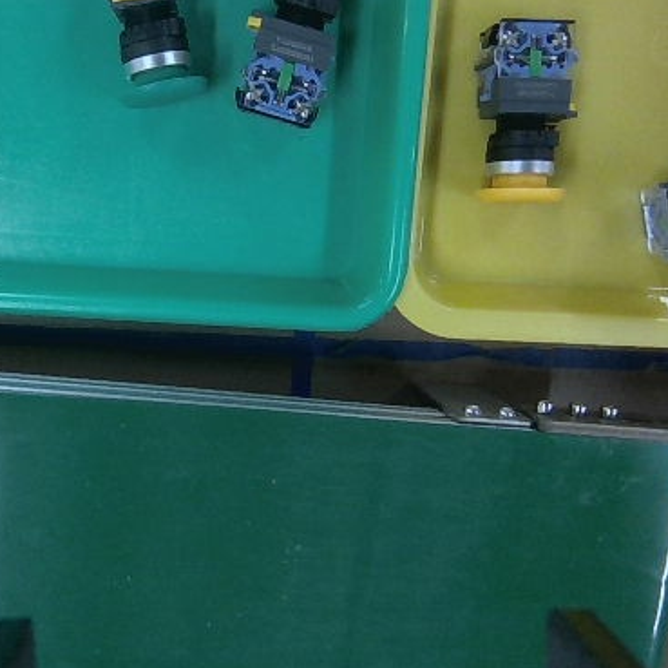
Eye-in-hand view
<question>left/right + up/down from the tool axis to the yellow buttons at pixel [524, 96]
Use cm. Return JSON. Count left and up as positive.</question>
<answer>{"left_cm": -11.7, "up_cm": 13.5}</answer>
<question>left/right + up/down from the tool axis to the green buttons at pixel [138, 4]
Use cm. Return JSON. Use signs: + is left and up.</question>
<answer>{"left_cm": 4.7, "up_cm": 16.8}</answer>
